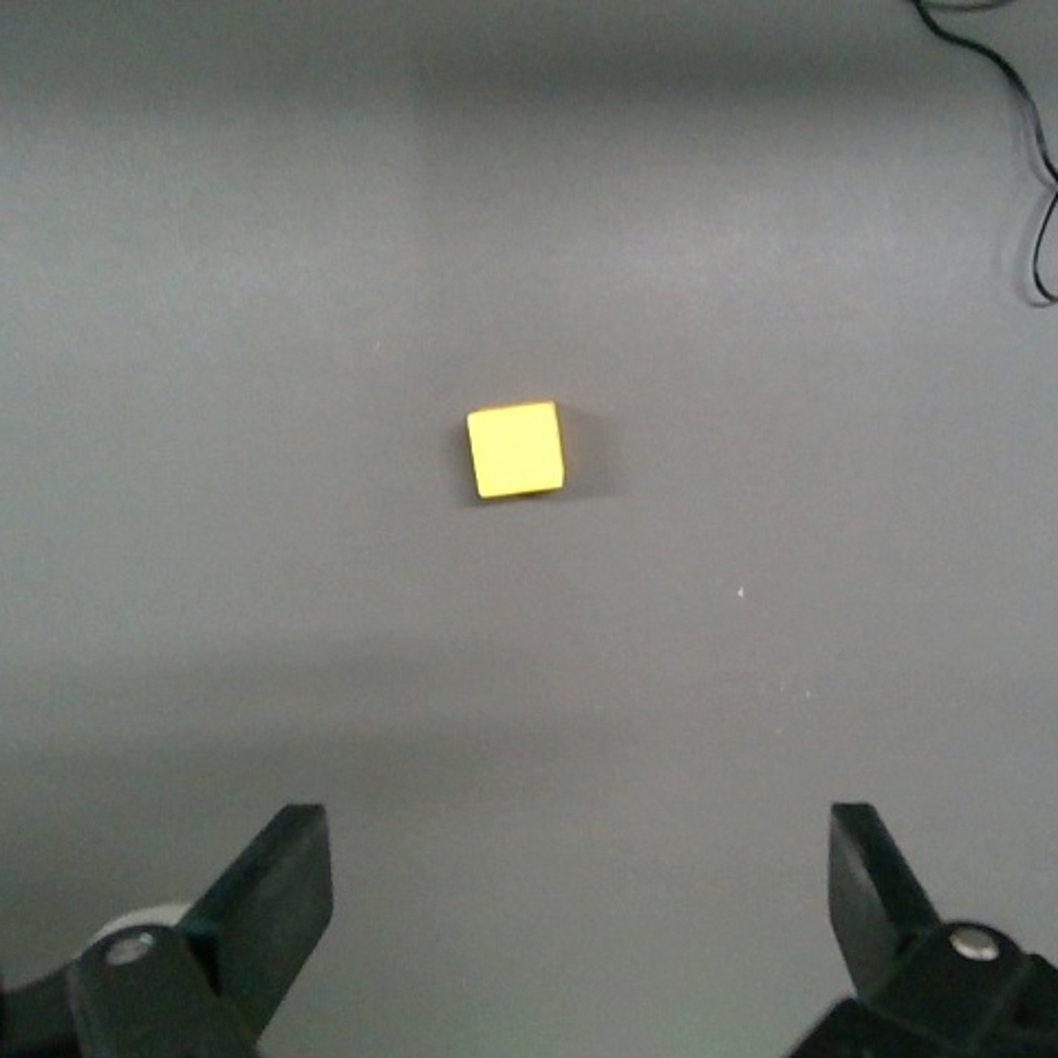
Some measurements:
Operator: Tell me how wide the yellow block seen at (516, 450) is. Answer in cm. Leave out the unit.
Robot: 5.4
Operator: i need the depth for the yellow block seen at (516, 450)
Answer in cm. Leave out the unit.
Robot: 50.8
